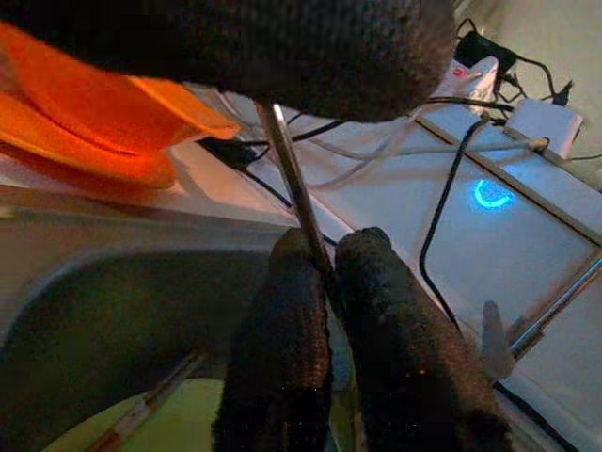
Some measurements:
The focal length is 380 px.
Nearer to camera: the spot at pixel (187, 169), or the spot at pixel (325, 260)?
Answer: The spot at pixel (325, 260).
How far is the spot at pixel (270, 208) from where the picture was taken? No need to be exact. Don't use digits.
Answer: Forty-nine centimetres.
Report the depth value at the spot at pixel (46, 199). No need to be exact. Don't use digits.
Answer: Nineteen centimetres.
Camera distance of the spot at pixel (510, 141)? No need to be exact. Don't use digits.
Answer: Forty-two centimetres.
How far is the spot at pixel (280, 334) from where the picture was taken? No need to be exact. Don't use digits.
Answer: Six centimetres.
